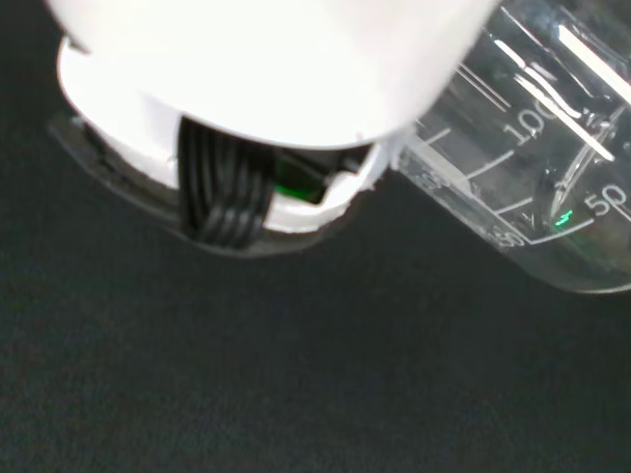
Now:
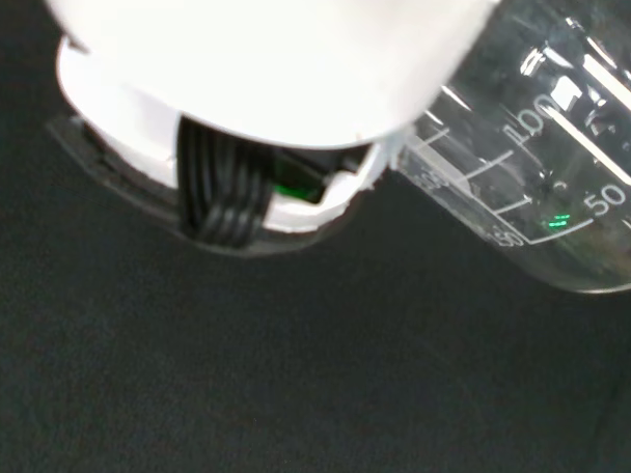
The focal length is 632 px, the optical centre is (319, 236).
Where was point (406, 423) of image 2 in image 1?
[430, 446]
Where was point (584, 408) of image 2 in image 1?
[620, 433]
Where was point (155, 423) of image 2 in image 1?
[169, 441]
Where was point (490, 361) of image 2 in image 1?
[518, 382]
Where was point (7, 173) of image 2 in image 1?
[25, 186]
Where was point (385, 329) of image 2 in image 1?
[407, 347]
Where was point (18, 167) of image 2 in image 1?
[35, 180]
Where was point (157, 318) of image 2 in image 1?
[172, 333]
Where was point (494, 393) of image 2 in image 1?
[523, 416]
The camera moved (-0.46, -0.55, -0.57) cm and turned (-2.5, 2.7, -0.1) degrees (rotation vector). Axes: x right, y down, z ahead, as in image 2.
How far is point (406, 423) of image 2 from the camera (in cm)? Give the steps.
In image 1: (430, 446)
Lens distortion: small
Without the rotation = (430, 446) rotated by (2.5, -2.7, 0.1) degrees = (398, 415)
Shift in x = 398 - 406 = -8 px, too small to triangulate
Depth ≈ 27.9 cm
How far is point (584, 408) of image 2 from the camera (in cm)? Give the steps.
In image 1: (620, 433)
Lens distortion: small
Without the rotation = (620, 433) rotated by (2.5, -2.7, 0.1) degrees = (581, 400)
Shift in y = 400 - 408 = -8 px, too small to triangulate
Depth ≈ 31.1 cm
